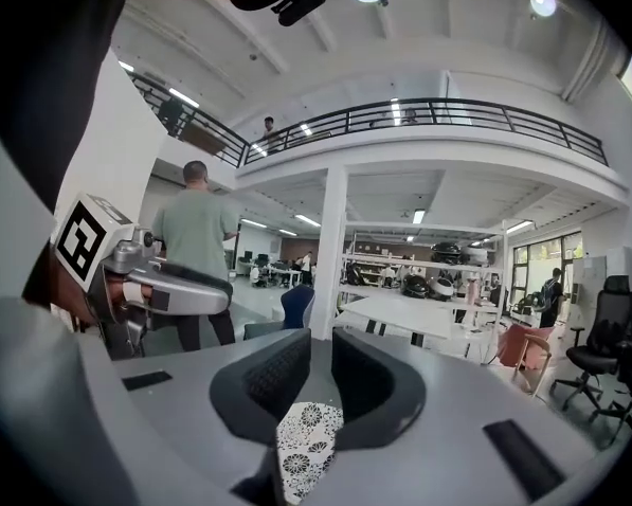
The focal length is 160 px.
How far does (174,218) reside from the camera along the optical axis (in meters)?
0.894

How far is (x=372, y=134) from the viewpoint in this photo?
1558 millimetres

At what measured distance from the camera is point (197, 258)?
988mm

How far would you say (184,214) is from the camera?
922 mm

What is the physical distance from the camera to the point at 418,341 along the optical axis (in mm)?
839

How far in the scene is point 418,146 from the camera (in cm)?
136.9

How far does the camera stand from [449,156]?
1.212m

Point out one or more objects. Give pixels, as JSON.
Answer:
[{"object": "seat", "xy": [591, 361]}]

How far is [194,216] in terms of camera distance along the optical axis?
3.143ft
